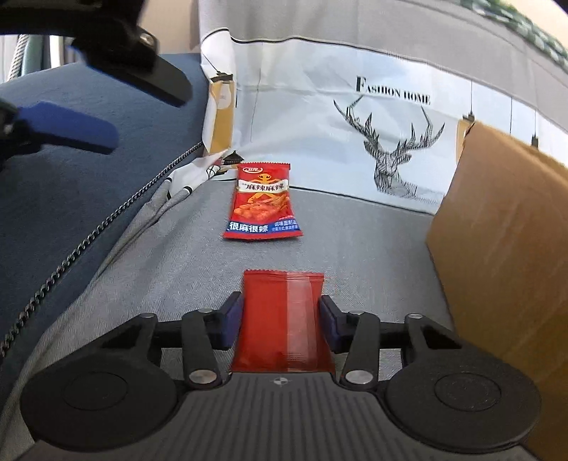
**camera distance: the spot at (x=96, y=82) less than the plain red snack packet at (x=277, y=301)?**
No.

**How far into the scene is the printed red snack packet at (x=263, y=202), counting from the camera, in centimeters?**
27.1 cm.

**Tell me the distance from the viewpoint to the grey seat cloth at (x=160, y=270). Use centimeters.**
20.1 cm.

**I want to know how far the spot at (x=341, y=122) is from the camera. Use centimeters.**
37.7 cm.

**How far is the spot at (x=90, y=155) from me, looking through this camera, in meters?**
0.159 m.

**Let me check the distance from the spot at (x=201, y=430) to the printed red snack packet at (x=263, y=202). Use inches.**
9.6 in.

